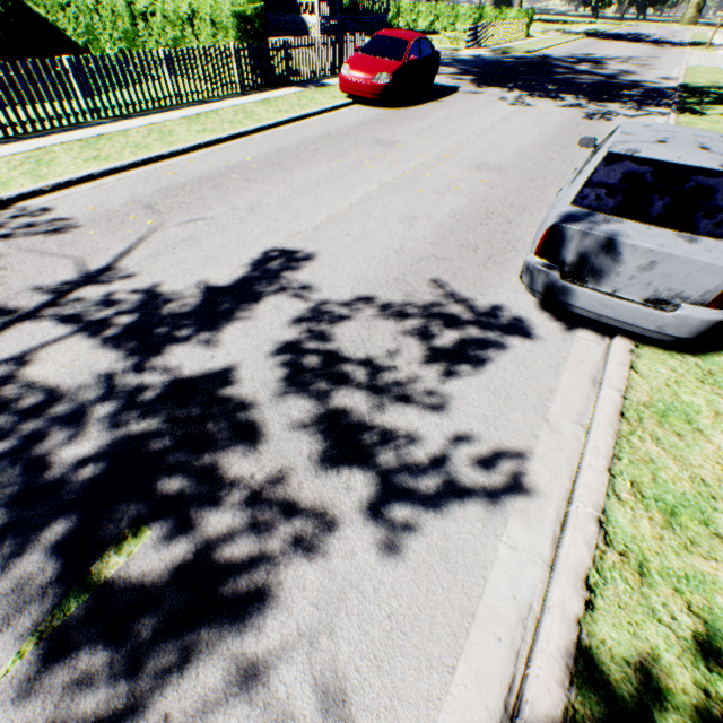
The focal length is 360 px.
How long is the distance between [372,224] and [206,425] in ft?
13.7

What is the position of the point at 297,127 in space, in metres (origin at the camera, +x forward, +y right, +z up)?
(9.74, -1.72, 6.32)

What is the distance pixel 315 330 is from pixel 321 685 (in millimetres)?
2934

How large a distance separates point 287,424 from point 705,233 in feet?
13.6

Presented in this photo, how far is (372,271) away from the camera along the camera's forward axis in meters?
4.86

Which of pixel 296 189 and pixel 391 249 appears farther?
pixel 296 189

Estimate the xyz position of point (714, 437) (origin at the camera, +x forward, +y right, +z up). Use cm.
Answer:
(307, 299, -65)

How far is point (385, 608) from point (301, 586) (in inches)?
21.5

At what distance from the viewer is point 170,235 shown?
5348 millimetres

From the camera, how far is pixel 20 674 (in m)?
1.96

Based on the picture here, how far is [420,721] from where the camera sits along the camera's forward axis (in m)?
1.90

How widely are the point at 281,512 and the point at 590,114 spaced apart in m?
15.6

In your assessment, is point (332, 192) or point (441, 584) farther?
point (332, 192)

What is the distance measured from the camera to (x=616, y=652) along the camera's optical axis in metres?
2.03

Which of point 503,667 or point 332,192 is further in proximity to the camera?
point 332,192

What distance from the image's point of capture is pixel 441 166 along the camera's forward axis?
789cm

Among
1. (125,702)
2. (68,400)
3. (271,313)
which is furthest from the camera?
(271,313)

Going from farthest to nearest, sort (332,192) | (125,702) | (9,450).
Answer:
(332,192)
(9,450)
(125,702)

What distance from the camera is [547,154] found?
28.9 ft

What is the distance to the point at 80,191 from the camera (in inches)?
250

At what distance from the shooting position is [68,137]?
8086 mm

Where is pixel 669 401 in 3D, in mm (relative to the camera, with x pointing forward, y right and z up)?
(3326, 2832, -369)

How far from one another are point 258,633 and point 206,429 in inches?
61.2
